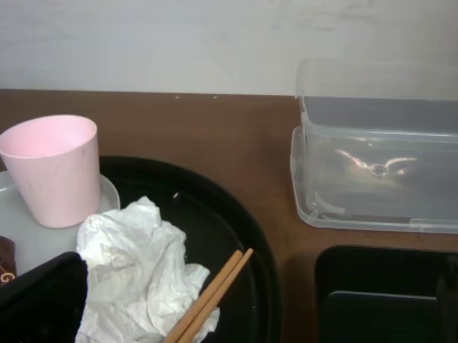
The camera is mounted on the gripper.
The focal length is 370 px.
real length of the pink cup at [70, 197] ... 0.100 m
